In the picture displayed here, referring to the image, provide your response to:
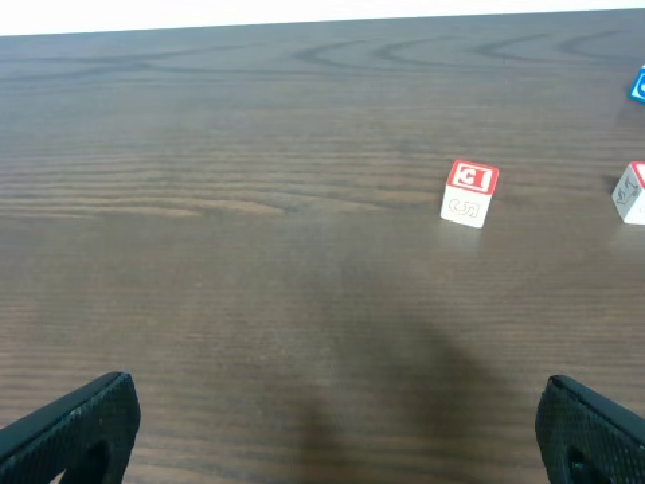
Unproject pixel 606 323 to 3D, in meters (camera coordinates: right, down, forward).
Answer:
(0.162, 0.046, 0.241)

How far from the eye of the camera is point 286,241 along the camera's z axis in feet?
0.974

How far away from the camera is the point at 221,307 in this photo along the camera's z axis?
0.264 meters

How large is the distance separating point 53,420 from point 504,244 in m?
0.271

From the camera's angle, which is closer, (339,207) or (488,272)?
(488,272)

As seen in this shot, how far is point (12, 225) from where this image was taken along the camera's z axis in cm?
32.3

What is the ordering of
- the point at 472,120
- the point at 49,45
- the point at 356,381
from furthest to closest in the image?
1. the point at 49,45
2. the point at 472,120
3. the point at 356,381

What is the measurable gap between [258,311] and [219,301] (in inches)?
1.01

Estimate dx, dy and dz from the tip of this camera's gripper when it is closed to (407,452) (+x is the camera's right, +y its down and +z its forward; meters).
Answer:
(0.038, 0.065, 0.108)

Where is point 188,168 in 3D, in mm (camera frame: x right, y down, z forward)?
(-108, -59, 357)

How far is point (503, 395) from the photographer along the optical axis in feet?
0.716

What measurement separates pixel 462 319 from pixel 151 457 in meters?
0.177

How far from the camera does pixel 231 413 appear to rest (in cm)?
22.1

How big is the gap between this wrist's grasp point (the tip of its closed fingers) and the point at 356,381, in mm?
140

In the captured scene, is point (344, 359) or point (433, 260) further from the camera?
point (433, 260)

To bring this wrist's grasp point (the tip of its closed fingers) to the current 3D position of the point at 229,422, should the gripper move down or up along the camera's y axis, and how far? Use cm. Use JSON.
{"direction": "down", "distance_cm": 5.6}

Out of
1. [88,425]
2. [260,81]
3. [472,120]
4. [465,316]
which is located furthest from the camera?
[260,81]

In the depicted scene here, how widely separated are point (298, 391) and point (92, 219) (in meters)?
0.206

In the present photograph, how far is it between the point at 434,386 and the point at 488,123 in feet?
0.834

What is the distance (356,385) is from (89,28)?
0.580m

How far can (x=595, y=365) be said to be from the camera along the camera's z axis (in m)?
0.225

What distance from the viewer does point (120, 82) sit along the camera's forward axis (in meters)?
0.463

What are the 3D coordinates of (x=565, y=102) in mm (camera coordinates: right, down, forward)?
(225, -129, 395)

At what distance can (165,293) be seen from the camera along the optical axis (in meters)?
0.273

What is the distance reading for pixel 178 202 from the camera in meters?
0.331

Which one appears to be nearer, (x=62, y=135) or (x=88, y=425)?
(x=88, y=425)

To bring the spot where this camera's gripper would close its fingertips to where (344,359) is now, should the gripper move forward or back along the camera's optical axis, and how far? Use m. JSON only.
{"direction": "forward", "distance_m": 0.142}
